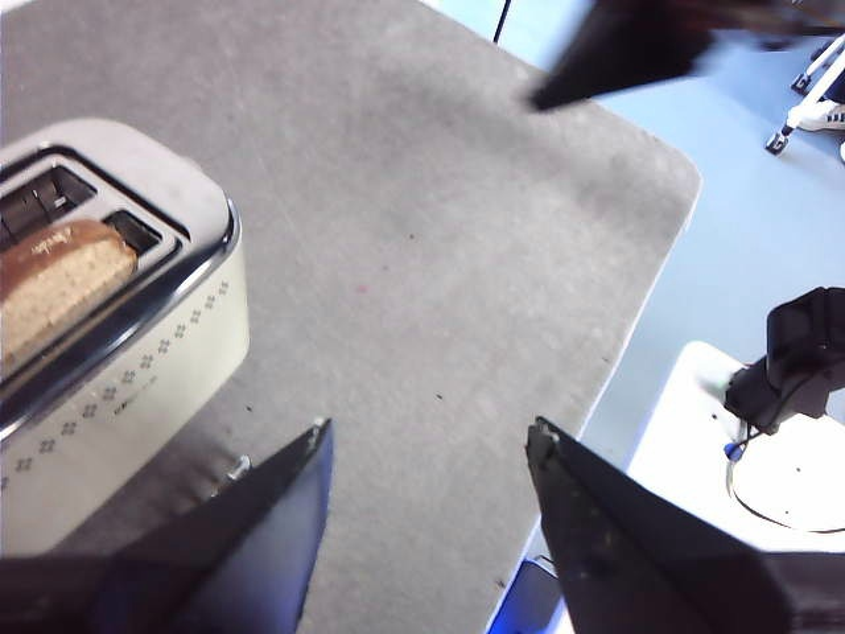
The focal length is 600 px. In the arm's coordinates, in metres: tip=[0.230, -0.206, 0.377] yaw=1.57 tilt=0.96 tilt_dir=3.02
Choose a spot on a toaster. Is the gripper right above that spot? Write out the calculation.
Toaster: pixel (106, 330)
Spot straight below the gripper: below the image
Offset right in the image: about -0.150 m
Offset up in the image: about 0.126 m
Image right, in the arm's axes = (cos(yaw), sin(yaw)) = (cos(1.57), sin(1.57)) = (0.001, 1.000)
Image up, in the arm's axes = (-sin(yaw), cos(yaw)) = (-1.000, 0.001)
Move = offset right * image right + offset up * image up = -0.150 * (0.001, 1.000) + 0.126 * (-1.000, 0.001) = (-0.126, -0.150) m
Goal = tip + move = (0.230, -0.206) + (-0.126, -0.150) = (0.104, -0.356) m
Length of the move = sqrt((-0.126)^2 + (-0.150)^2) = 0.196 m
Lined up (within 0.02 m)? 0.196 >= 0.02, so no
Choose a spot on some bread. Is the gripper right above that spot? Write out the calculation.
Bread: pixel (61, 281)
Spot straight below the gripper: below the image
Offset right in the image: about -0.163 m
Offset up in the image: about 0.131 m
Image right, in the arm's axes = (cos(yaw), sin(yaw)) = (cos(1.57), sin(1.57)) = (0.001, 1.000)
Image up, in the arm's axes = (-sin(yaw), cos(yaw)) = (-1.000, 0.001)
Move = offset right * image right + offset up * image up = -0.163 * (0.001, 1.000) + 0.131 * (-1.000, 0.001) = (-0.131, -0.163) m
Goal = tip + move = (0.230, -0.206) + (-0.131, -0.163) = (0.099, -0.369) m
Length of the move = sqrt((-0.131)^2 + (-0.163)^2) = 0.209 m
Lined up (within 0.02 m)? 0.209 >= 0.02, so no
